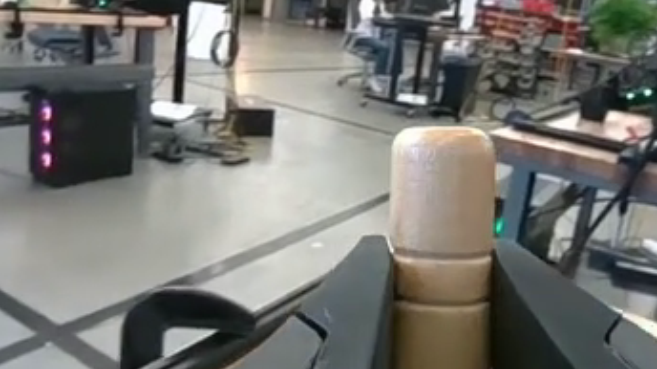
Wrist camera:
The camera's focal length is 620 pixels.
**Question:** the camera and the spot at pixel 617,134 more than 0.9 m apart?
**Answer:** Yes

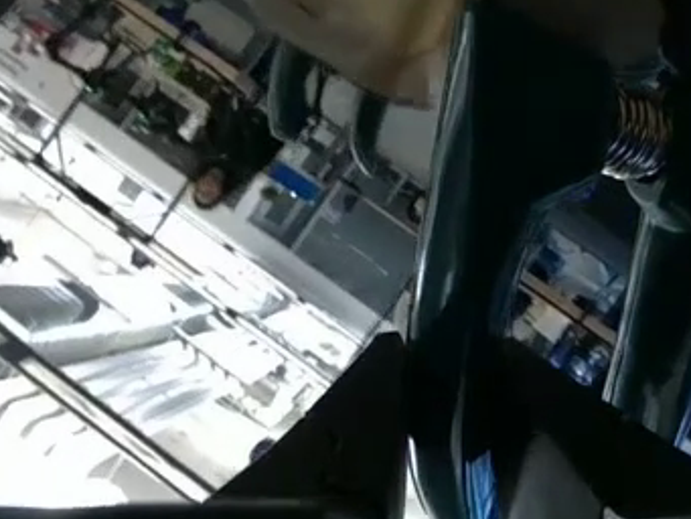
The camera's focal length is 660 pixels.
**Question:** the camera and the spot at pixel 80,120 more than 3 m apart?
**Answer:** Yes

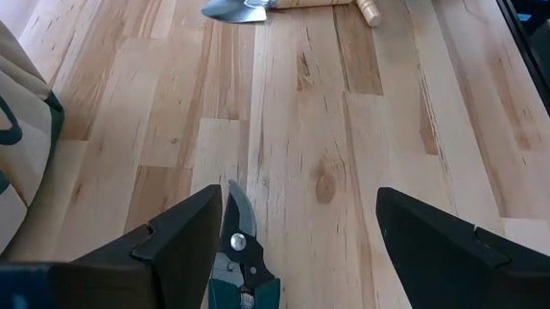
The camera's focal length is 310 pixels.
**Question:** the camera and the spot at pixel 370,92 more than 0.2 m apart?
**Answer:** Yes

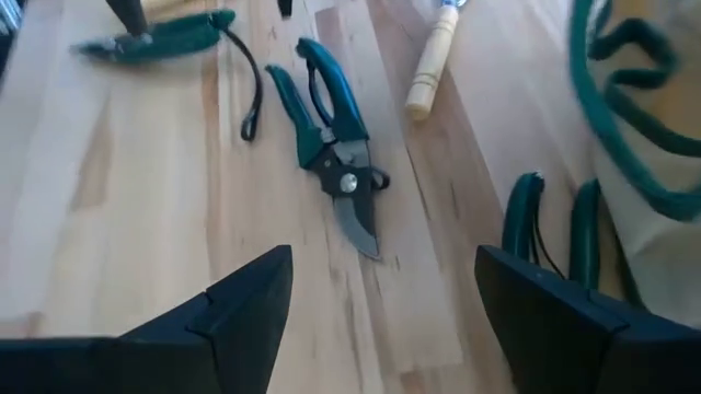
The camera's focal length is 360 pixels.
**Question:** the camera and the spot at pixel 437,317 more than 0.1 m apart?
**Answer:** Yes

